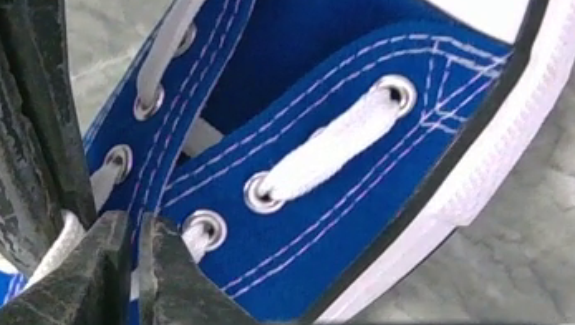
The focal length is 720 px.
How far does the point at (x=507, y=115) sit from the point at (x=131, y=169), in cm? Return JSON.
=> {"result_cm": 8.1}
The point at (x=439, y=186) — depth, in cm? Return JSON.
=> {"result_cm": 16.5}
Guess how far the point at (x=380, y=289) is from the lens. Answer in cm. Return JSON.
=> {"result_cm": 18.1}
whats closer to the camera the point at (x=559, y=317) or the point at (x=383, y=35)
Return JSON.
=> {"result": "point at (x=383, y=35)"}
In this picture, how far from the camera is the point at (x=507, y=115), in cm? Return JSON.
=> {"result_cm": 16.0}
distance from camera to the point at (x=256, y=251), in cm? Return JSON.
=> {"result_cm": 16.0}
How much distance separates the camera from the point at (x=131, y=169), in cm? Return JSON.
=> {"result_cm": 15.9}
